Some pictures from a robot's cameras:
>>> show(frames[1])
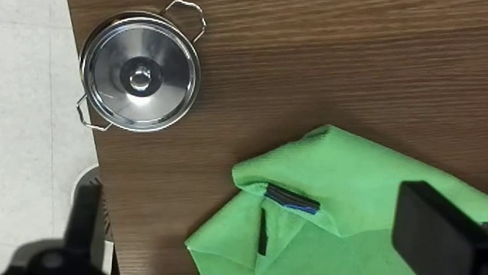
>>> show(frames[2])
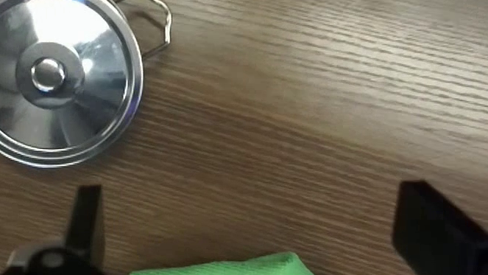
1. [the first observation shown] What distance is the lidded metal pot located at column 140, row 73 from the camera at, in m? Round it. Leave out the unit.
0.46
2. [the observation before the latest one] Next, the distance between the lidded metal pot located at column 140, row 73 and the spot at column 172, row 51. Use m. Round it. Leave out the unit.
0.04
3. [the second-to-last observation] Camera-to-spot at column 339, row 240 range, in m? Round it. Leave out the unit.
0.55
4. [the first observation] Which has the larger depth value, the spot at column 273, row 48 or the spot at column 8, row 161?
spot at column 8, row 161
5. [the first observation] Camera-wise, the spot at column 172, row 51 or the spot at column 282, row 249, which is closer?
spot at column 172, row 51
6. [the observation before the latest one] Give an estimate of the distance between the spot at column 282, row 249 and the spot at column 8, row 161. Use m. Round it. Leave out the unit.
1.08
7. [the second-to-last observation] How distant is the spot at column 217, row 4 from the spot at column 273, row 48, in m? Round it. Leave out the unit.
0.06
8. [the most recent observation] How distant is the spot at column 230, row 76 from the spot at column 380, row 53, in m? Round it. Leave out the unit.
0.09
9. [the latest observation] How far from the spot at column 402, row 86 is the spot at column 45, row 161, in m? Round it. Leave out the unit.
0.22
